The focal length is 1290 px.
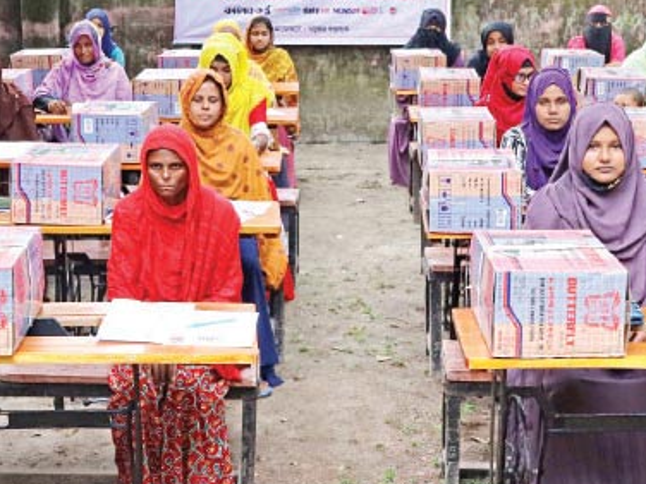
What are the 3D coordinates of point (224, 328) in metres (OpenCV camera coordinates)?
(-0.29, 0.25, 3.81)

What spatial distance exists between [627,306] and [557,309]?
29 cm

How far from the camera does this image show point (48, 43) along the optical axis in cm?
1184

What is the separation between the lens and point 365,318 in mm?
6904

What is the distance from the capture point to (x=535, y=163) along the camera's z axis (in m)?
6.53

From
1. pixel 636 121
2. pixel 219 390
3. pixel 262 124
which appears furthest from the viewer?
pixel 262 124

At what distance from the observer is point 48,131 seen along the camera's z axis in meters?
8.73

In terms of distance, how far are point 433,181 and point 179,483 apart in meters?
1.90

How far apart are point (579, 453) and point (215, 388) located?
122 centimetres

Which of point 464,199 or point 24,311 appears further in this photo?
point 464,199

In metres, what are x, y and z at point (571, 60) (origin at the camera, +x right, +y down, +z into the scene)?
(1.87, -1.37, 9.66)

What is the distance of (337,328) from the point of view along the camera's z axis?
675cm

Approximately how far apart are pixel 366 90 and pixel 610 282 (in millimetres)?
8689

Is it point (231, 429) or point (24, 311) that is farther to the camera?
point (231, 429)

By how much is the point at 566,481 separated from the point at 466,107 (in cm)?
417

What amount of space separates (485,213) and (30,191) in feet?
6.42

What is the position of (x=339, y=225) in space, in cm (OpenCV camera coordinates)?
(11, -12, 893)

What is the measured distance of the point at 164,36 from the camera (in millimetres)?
11915

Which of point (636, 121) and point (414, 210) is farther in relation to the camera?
point (414, 210)

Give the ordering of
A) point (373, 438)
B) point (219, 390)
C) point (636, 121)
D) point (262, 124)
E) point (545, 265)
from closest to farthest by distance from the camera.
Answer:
point (545, 265)
point (219, 390)
point (373, 438)
point (636, 121)
point (262, 124)

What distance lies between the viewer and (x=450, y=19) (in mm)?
11860

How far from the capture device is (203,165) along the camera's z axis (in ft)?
20.4

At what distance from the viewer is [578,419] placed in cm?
389
